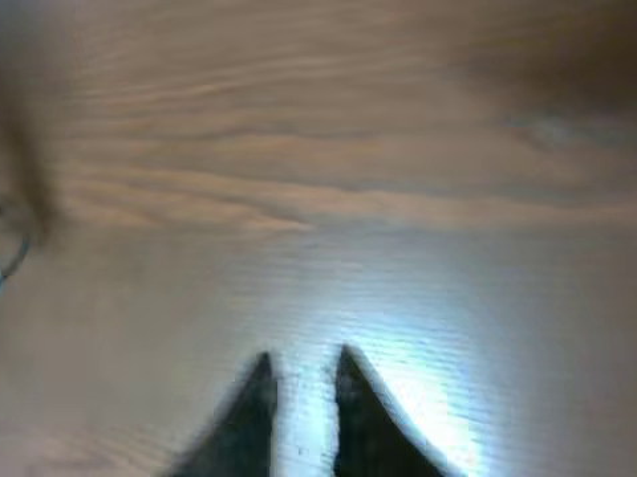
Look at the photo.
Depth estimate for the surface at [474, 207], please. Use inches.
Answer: 7.8 in
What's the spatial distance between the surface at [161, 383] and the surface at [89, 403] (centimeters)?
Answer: 7.9 cm
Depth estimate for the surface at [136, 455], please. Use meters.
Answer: 0.302 m
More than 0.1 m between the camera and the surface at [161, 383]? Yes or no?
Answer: Yes
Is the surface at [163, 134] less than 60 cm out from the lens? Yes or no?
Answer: Yes
